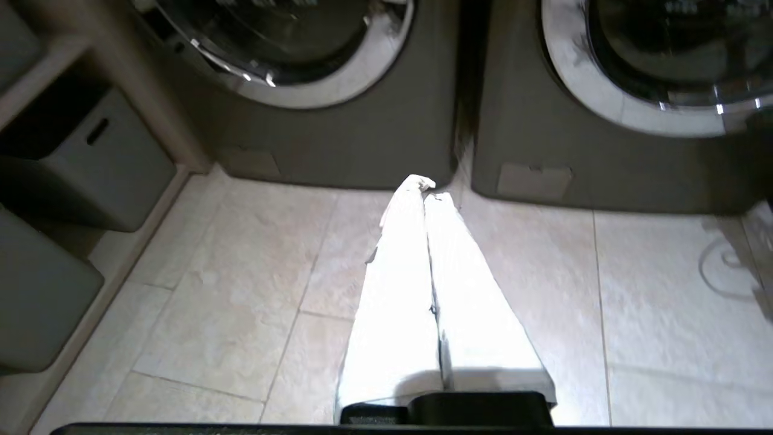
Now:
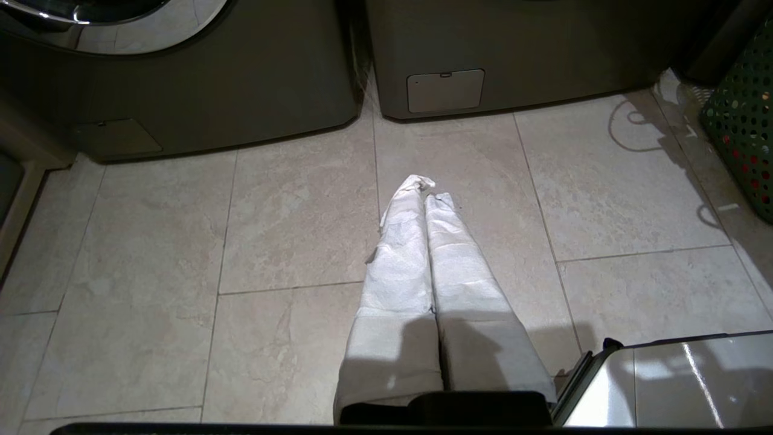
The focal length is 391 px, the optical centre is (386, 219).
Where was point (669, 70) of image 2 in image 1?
[764, 202]
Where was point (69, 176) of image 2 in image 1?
[204, 181]
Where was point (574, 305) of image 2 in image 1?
[615, 410]
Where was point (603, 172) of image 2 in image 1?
[671, 289]
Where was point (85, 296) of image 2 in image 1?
[195, 283]
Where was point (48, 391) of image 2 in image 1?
[153, 353]
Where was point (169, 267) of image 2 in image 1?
[265, 276]
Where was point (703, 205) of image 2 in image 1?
out of view
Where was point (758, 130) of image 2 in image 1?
out of view
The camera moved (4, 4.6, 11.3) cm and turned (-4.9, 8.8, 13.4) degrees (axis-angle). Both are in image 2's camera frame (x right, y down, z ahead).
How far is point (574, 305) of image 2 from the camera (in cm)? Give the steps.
In image 1: (615, 410)
Lens distortion: small
Without the rotation = (615, 410) rotated by (4.9, -8.8, -13.4) degrees = (565, 313)
Disparity in x = 565 − 574 = -9 px, too small to triangulate
Depth ≈ 71.3 cm
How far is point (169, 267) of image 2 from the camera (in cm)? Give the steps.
In image 1: (265, 276)
Lens distortion: small
Without the rotation = (265, 276) rotated by (4.9, -8.8, -13.4) degrees = (212, 280)
Disparity in x = 212 − 169 = 43 px
Pixels from centre = 212 − 386 = -174 px
Depth = (focal length × move right − pixels from centre × move ahead) ÷ disparity = (391 × 4 − (-174) × 11.3) ÷ 43 = (1564 − (-1966.2)) ÷ 43 = 3530.2 ÷ 43 = 82.1 cm
